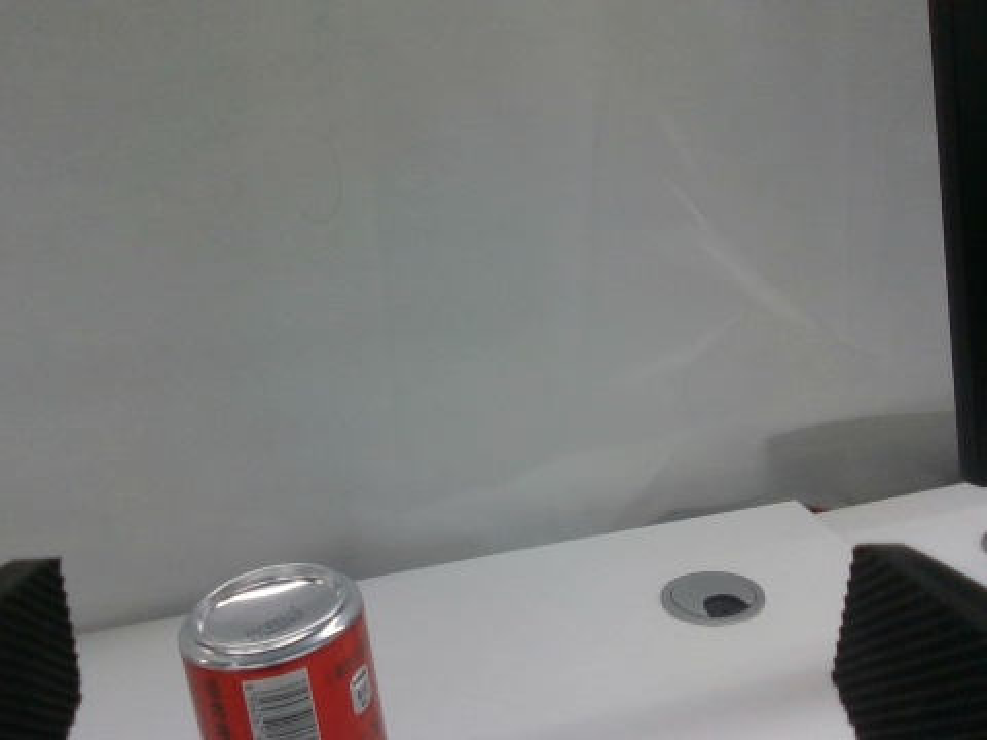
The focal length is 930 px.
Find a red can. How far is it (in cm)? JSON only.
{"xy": [284, 658], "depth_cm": 26.4}
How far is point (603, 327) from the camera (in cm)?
63.7
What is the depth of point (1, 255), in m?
0.543
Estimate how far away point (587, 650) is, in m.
0.499
